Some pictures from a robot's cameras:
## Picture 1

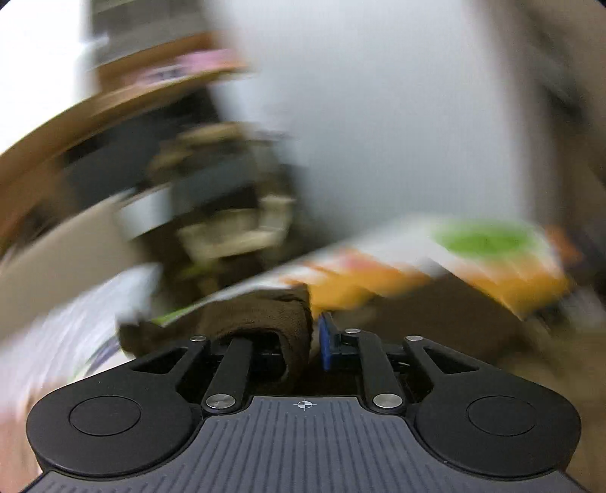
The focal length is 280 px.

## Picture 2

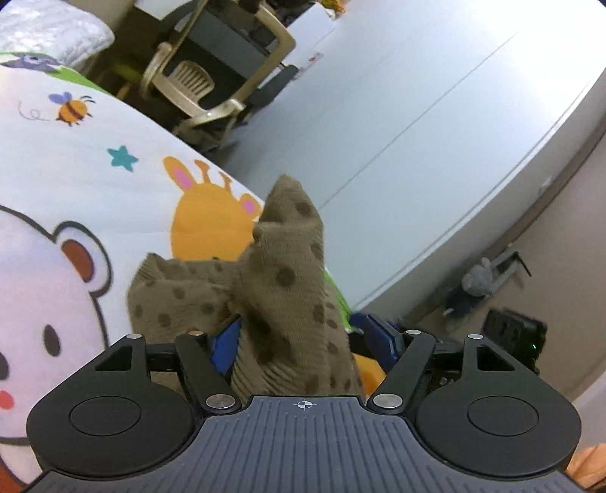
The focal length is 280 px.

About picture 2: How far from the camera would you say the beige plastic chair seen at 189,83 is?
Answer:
Looking through the camera, the beige plastic chair seen at 189,83 is about 89.3 cm away.
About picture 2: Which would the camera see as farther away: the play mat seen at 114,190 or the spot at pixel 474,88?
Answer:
When the play mat seen at 114,190 and the spot at pixel 474,88 are compared by camera distance, the farther is the spot at pixel 474,88.
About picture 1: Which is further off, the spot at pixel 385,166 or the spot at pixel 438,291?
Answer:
Looking at the spot at pixel 385,166 and the spot at pixel 438,291, the one further back is the spot at pixel 385,166.
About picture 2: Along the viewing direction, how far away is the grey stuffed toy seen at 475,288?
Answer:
The camera sees the grey stuffed toy seen at 475,288 at a depth of 96.1 cm.
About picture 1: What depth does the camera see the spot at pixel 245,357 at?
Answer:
The spot at pixel 245,357 is at a depth of 8.2 cm.
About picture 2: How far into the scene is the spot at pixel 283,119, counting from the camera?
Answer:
From the lens, the spot at pixel 283,119 is about 127.6 cm away.
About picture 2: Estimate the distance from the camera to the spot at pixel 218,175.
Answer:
Seen from the camera, the spot at pixel 218,175 lies at a depth of 42.5 cm.
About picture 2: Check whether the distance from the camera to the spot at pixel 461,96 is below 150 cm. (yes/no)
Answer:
yes
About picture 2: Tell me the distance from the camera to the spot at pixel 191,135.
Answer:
In camera coordinates, the spot at pixel 191,135 has a depth of 99.9 cm.
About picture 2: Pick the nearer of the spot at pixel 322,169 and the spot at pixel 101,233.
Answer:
For the spot at pixel 322,169 versus the spot at pixel 101,233, closer to the camera is the spot at pixel 101,233.
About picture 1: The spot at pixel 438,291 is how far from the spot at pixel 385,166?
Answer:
Measured in 3D, the distance from the spot at pixel 385,166 to the spot at pixel 438,291 is 78.8 cm.
